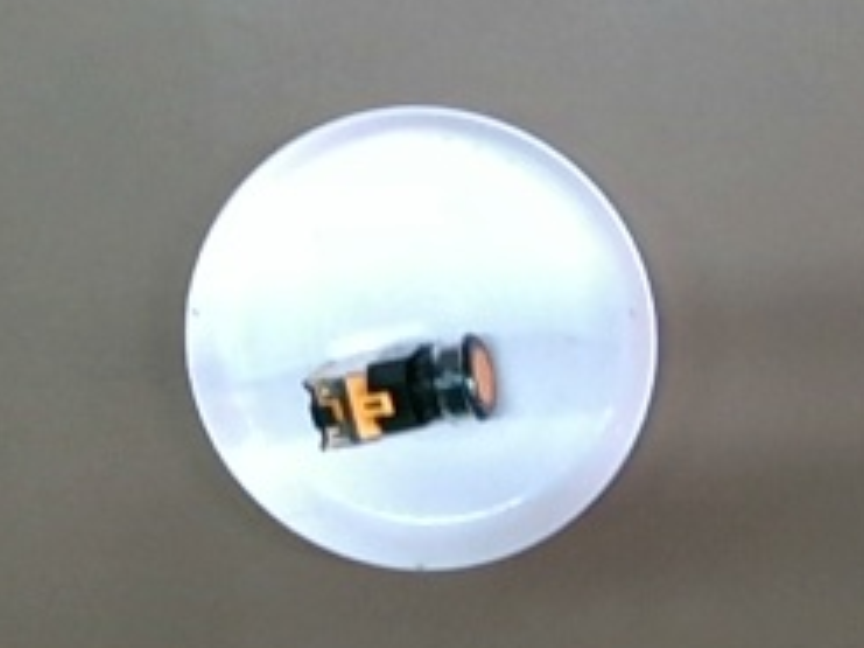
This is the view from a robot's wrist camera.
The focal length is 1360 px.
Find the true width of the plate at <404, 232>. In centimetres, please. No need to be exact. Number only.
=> 19
